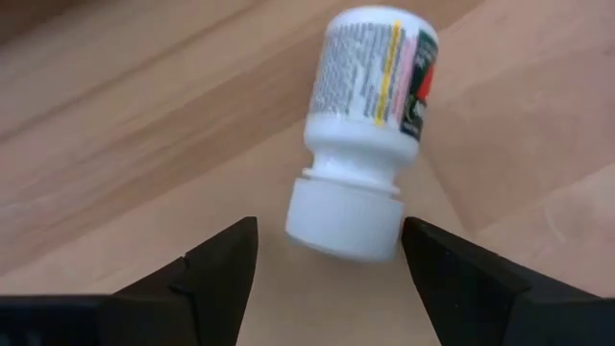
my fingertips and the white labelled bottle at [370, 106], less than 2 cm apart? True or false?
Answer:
false
